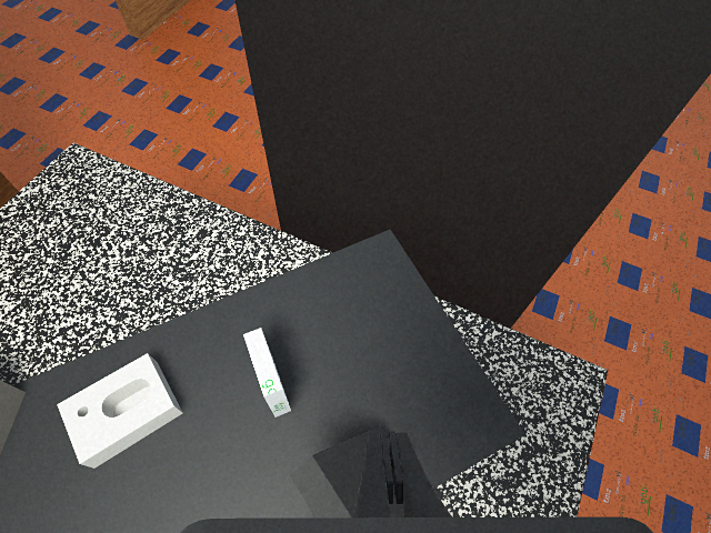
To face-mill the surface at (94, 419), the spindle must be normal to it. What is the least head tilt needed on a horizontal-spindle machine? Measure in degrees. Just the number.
90

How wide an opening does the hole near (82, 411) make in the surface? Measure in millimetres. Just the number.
7

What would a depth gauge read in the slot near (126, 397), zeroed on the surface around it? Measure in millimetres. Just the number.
20

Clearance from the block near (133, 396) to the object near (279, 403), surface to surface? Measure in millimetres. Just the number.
62

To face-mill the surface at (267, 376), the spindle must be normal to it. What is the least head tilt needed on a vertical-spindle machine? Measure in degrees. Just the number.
0

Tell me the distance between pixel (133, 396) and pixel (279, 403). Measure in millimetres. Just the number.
118

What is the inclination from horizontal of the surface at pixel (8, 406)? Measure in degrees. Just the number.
90

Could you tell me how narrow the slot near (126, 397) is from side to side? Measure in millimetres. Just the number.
18

